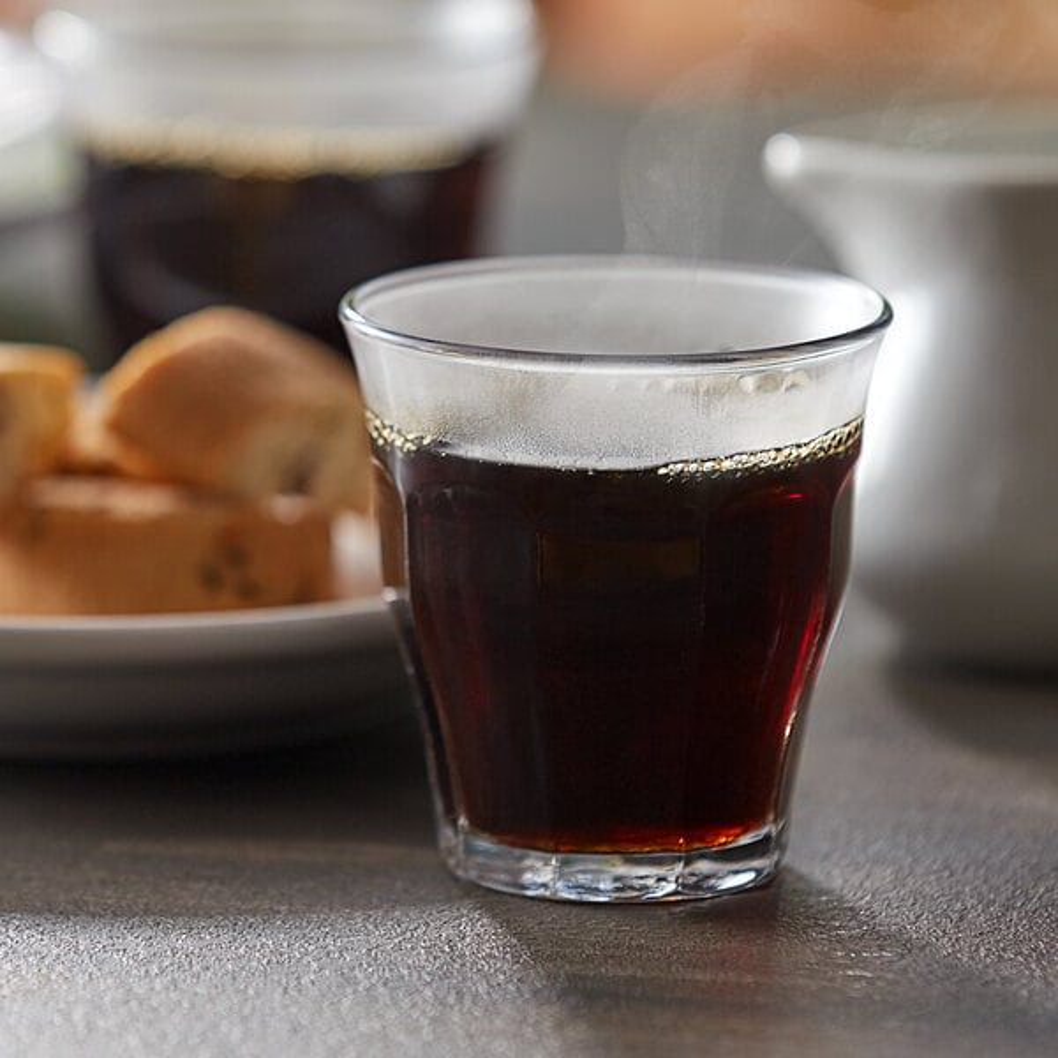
**Planning a pinch grasp: is the clear glass tumbler seen at (612, 554) narrower than the 0.2 meters finger gap? Answer yes or no.**
yes

**If I drew a straight line from the clear glass tumbler seen at (612, 554) to the bread slice seen at (242, 408), how long would it be?**
0.143 meters

**How wide does the hand have to open to take the bread slice seen at (242, 408)?**
0.034 meters

